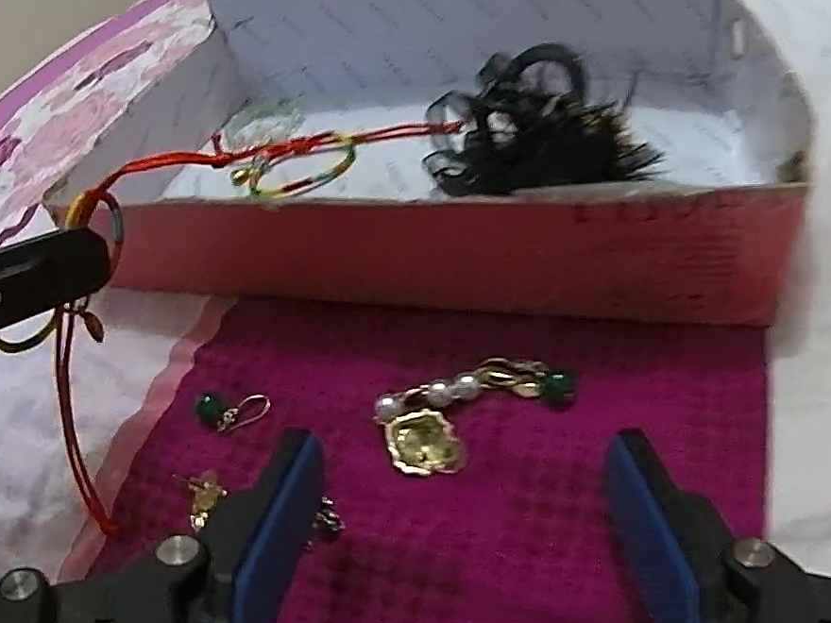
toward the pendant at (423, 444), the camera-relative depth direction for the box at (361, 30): closer
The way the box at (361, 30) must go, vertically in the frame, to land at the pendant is down.
